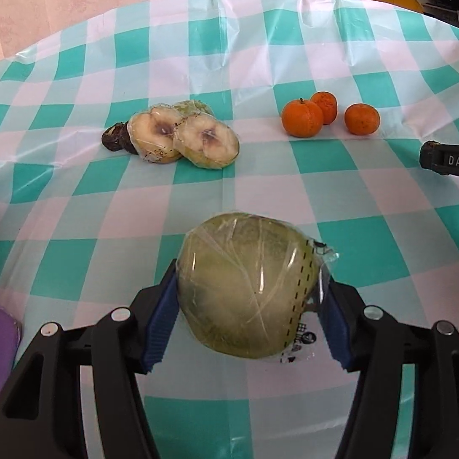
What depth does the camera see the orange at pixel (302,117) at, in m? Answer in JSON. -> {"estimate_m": 0.250}
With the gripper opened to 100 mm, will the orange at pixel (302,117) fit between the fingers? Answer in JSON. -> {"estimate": true}
